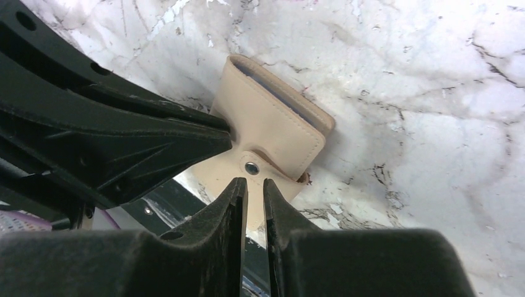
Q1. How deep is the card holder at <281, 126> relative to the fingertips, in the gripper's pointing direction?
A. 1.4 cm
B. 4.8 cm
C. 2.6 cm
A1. C.

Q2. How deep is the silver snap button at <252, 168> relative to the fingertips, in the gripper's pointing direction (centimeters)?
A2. 2.3 cm.

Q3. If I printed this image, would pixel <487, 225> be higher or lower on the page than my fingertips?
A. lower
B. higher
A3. A.

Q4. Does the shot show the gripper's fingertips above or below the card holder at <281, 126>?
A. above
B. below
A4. B.

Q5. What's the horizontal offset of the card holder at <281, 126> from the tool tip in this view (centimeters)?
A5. 1.5 cm to the right.

